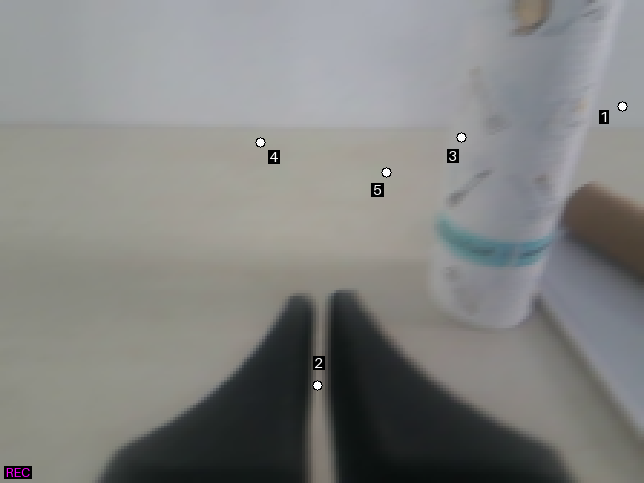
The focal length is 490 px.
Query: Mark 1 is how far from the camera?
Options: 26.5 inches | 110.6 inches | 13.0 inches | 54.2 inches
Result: 26.5 inches
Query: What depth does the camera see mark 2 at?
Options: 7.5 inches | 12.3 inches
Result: 12.3 inches
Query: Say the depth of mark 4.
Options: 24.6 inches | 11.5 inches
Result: 24.6 inches
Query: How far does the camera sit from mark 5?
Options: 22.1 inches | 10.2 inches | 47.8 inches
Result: 22.1 inches
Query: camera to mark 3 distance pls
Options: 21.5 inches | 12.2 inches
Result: 12.2 inches
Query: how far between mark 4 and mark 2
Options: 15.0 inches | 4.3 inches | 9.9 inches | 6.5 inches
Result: 15.0 inches
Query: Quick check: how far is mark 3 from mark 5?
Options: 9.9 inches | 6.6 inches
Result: 9.9 inches
